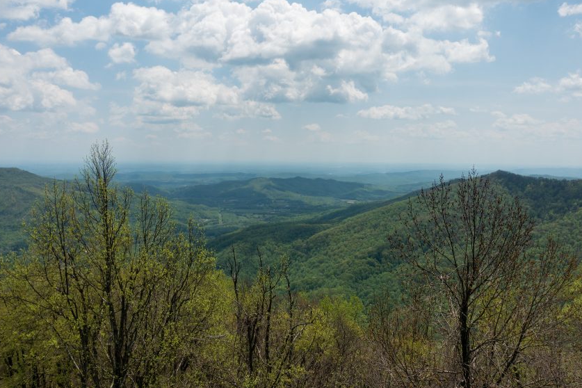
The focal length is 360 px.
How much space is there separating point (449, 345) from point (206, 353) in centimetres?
1129

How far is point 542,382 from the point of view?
39.2 ft

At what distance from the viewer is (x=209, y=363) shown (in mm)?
18075

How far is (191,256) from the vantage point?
2096 centimetres

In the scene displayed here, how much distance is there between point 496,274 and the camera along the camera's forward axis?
12272mm

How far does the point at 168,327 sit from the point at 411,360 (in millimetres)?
11211

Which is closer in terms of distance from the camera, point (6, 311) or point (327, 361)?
point (6, 311)

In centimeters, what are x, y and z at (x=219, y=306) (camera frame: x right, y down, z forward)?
(-437, 687, 2188)

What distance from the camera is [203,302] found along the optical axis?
20.1 metres

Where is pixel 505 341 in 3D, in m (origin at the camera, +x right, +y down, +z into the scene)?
(7.06, 4.85, 11.84)

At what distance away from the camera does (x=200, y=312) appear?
20579 millimetres

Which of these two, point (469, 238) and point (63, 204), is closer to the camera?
point (469, 238)

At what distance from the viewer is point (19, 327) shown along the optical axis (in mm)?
22501

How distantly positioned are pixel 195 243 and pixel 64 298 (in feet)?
26.2

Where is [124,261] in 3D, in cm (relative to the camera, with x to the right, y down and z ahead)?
(-762, 311, 1633)

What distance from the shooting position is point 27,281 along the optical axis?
53.2 ft

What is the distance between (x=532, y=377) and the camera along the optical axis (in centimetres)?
1537

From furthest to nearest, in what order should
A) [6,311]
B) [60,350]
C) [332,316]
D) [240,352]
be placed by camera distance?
[332,316] > [6,311] > [60,350] > [240,352]

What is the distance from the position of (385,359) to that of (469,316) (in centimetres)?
316

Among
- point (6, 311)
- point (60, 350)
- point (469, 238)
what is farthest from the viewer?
point (6, 311)

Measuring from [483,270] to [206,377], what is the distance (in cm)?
1434

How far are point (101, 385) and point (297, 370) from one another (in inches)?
354

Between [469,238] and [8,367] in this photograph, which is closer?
[469,238]
